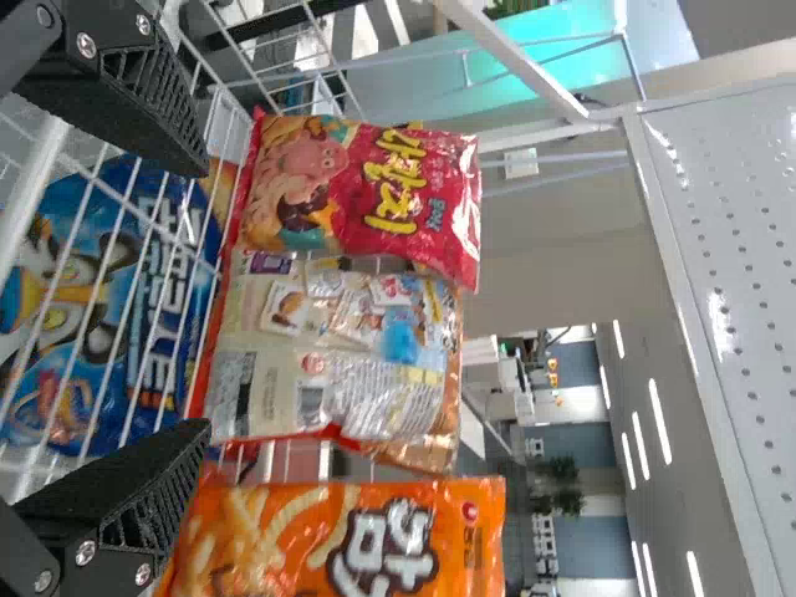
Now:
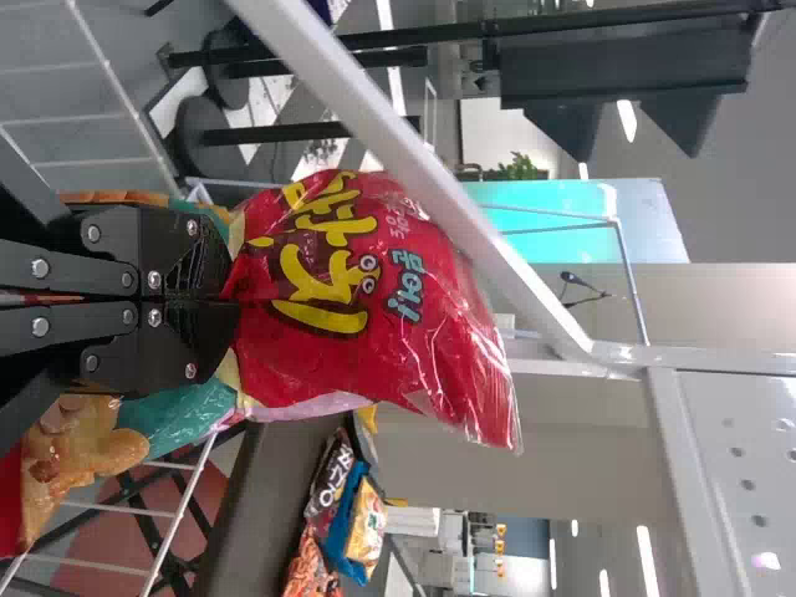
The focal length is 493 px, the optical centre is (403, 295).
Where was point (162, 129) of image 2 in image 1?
[172, 44]
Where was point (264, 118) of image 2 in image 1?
[254, 10]
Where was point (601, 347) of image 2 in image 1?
[593, 112]
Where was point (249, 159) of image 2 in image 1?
[252, 54]
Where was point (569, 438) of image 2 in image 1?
[600, 247]
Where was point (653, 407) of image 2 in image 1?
[626, 136]
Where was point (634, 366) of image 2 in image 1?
[615, 118]
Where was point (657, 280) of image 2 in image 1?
[667, 86]
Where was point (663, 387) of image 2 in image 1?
[631, 124]
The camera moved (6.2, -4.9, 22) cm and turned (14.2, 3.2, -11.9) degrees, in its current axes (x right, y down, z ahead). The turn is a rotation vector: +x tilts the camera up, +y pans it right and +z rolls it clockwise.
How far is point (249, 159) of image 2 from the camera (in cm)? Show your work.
Match in image 1: (252, 54)
Lens distortion: small
With the camera's turn undone = (252, 54) rotated by (-14.2, -3.2, 11.9) degrees = (274, 163)
Disparity in x = 274 - 249 = 25 px
Pixels from centre = 274 - 403 = -129 px
Depth = (focal length · move right - pixels from centre · move ahead) / disparity = (493 · 6.2 - (-129) · 22) / 25 = (3056.6 - (-2838)) / 25 = 5894.6 / 25 = 235.8 cm
